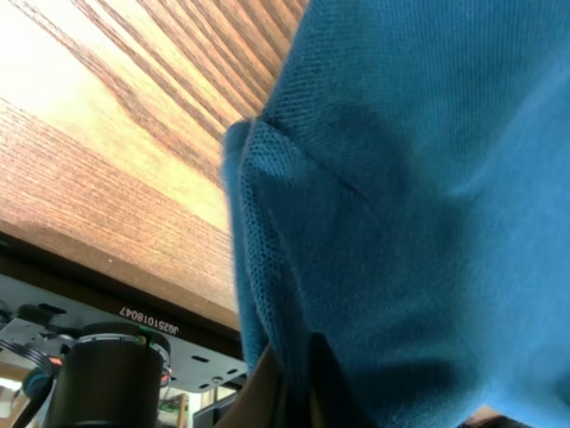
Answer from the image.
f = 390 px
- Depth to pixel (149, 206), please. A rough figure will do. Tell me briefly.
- I'd estimate 22 cm.
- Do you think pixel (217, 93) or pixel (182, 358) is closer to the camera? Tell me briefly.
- Should be pixel (217, 93).
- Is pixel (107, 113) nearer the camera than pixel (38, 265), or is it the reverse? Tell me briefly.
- It looks like pixel (107, 113) is nearer.
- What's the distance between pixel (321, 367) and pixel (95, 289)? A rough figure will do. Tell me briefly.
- About 22 cm, straight-line.
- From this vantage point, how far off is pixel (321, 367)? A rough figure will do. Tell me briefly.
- It's about 7 cm away.
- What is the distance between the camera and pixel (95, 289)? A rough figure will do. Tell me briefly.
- 25 cm or so.
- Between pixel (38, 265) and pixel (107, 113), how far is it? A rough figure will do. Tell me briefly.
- Roughly 11 cm in a straight line.
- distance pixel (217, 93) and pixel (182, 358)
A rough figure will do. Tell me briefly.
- Estimated: 19 cm.
